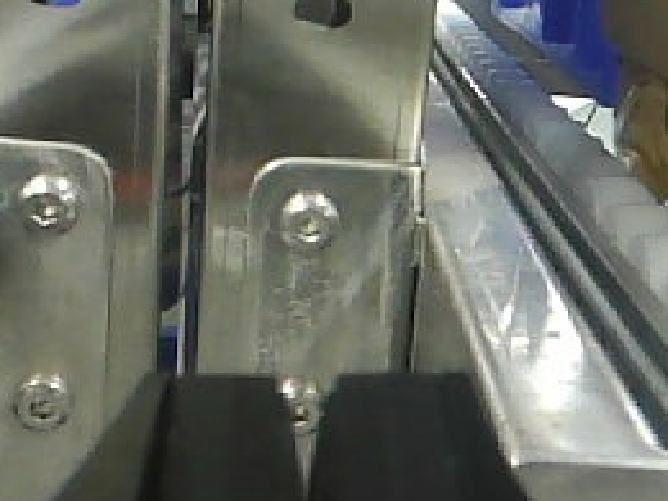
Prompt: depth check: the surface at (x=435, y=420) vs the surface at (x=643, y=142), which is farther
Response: the surface at (x=643, y=142)

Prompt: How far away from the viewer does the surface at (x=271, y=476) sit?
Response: approx. 9.5 centimetres

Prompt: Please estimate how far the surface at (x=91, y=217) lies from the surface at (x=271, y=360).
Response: approx. 5.4 centimetres

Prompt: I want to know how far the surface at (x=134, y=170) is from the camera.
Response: approx. 27.7 centimetres

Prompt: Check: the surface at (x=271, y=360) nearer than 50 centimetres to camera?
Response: yes

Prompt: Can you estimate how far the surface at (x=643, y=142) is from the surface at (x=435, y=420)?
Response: approx. 43.5 centimetres

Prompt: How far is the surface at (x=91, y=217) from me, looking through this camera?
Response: approx. 27.7 centimetres

